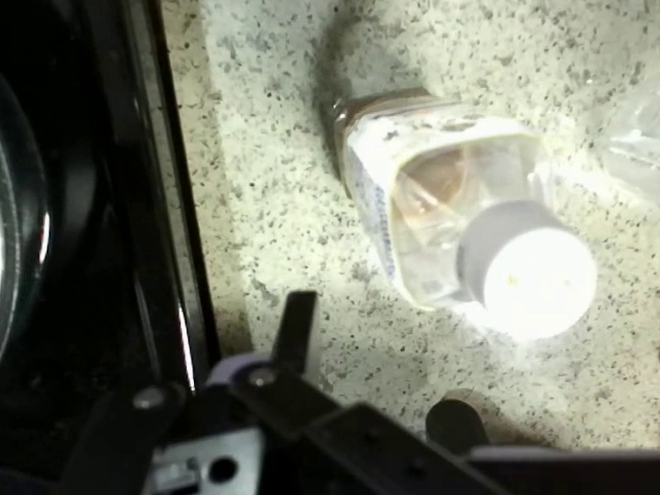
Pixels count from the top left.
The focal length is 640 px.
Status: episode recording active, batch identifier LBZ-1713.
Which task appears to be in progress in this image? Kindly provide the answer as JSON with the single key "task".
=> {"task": "possibly approaching a container in order to pick it up"}
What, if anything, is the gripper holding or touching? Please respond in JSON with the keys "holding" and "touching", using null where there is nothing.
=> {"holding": null, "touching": null}
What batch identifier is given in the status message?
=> LBZ-1713
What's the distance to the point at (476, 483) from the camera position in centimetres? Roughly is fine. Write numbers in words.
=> Eight centimetres.
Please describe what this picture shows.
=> The picture shows a clear container with a white cap and a label on a speckled countertop beside a glossy black surface, with part of a dark gripper visible at the bottom.
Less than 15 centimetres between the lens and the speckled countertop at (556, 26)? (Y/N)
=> N.
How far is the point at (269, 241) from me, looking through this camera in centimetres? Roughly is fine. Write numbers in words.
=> Thirty-seven centimetres.
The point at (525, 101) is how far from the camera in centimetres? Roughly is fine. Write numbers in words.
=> Thirty-five centimetres.
